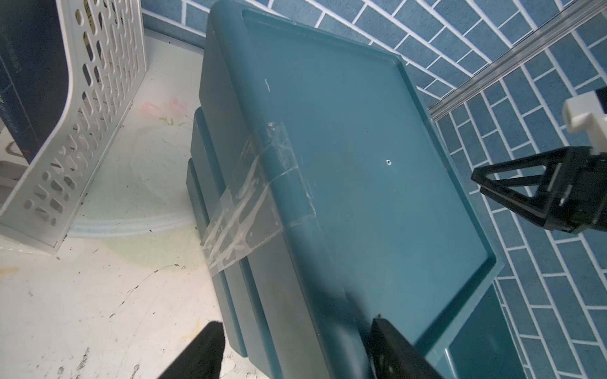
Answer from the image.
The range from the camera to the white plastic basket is 199mm.
